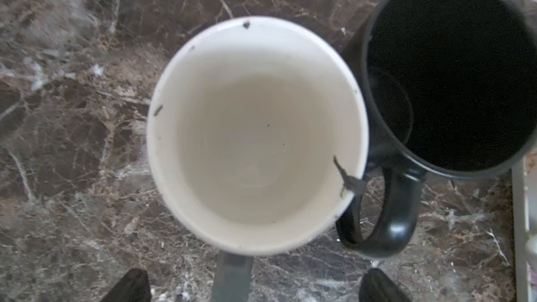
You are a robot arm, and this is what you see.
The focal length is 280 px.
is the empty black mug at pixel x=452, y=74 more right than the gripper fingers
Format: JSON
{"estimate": true}
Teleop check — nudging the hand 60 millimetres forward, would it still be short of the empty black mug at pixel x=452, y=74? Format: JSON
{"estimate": true}
